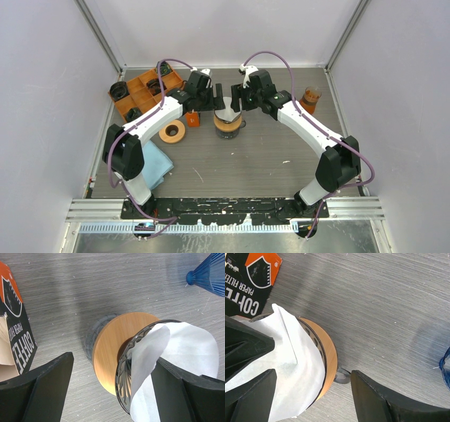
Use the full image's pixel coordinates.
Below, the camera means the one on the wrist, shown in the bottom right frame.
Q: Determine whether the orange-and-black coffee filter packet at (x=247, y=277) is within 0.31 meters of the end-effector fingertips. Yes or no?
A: Yes
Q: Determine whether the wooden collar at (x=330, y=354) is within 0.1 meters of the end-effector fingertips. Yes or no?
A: Yes
